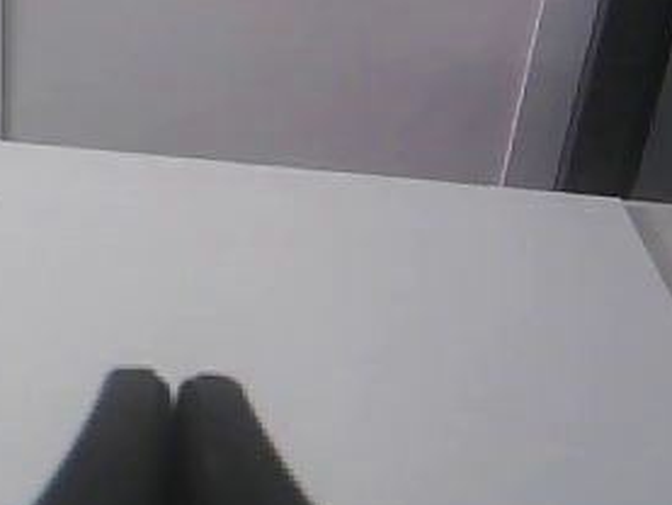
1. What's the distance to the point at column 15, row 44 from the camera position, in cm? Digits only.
102.8
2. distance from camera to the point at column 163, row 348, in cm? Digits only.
65.0
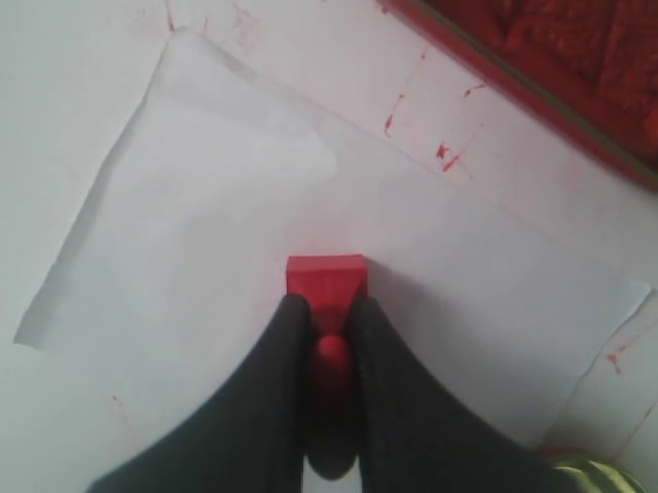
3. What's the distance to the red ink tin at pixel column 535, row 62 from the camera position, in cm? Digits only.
11.8
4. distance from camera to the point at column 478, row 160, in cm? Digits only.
13.3
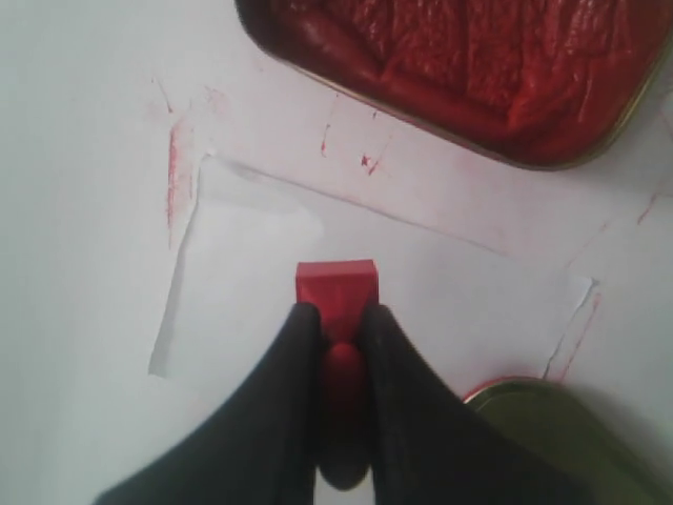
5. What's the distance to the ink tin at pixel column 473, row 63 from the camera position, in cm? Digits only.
16.9
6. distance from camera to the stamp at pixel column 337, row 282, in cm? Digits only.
11.7
